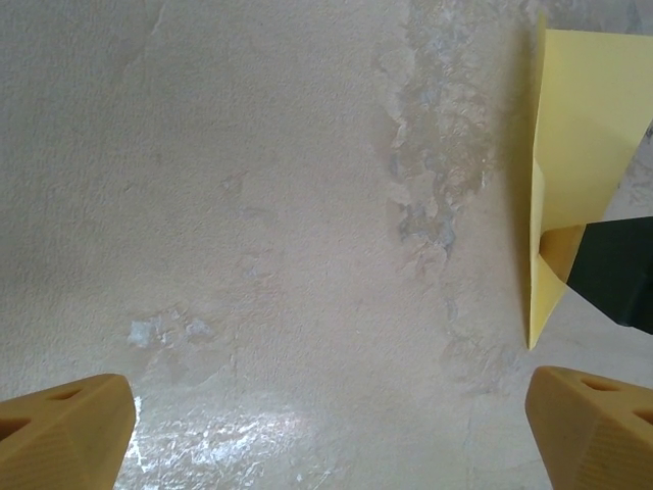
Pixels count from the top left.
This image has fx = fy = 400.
[request] Where does the paper located at (593, 112) lie vertically with respect to the gripper's line of approach, according to the wrist camera, in cm? Positive means down.
[reply] -3.7
[request] Would the gripper still be short of the paper located at (593, 112) after advancing 8.3 cm in the direction it points? Answer yes or no.
[reply] yes
[request] Q: lateral offset of the paper located at (593, 112) from the end effector's fingertips. (in cm) Use signs: + is right.
[reply] 16.5
